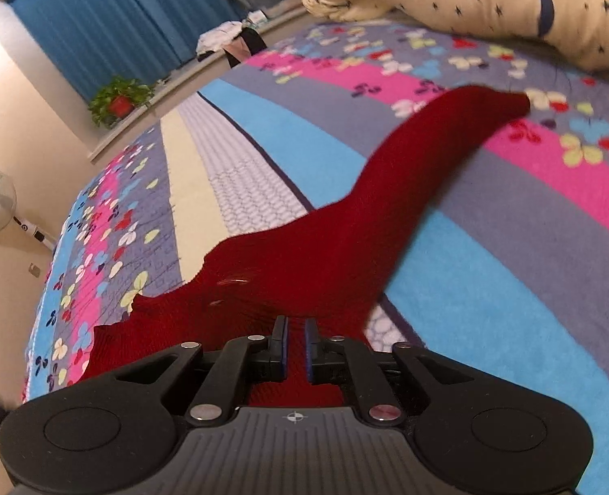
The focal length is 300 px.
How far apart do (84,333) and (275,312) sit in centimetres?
44.5

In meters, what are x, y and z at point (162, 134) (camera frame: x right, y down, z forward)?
(-0.520, -0.421, 0.979)

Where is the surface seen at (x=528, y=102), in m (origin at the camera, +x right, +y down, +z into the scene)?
(0.337, -0.217, 0.323)

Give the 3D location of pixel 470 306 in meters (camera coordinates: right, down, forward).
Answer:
(0.140, 0.049, 0.226)

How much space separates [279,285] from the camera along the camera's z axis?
303 millimetres

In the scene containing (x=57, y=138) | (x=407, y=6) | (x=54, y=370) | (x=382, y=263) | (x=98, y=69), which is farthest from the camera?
(x=98, y=69)

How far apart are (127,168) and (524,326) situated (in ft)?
3.802

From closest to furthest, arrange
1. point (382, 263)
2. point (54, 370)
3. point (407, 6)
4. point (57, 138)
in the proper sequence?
point (382, 263) < point (54, 370) < point (407, 6) < point (57, 138)

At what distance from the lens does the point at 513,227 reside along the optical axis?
250 mm

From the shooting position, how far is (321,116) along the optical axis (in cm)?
54.1

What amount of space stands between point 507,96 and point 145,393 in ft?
1.582

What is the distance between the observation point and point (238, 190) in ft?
1.614

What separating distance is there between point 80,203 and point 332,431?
139.8 centimetres

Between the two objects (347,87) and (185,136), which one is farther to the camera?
(185,136)

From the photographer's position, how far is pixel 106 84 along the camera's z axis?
1.748 metres

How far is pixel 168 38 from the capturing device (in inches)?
68.58

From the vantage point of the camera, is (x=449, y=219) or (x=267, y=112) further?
(x=267, y=112)

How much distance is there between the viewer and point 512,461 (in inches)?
1.37

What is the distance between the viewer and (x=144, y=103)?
60.16 inches

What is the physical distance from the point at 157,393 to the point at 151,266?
47.3 cm

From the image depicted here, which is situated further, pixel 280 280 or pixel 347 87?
pixel 347 87

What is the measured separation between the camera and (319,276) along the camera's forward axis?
0.289 m

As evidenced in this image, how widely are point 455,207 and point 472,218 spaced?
2.5 cm
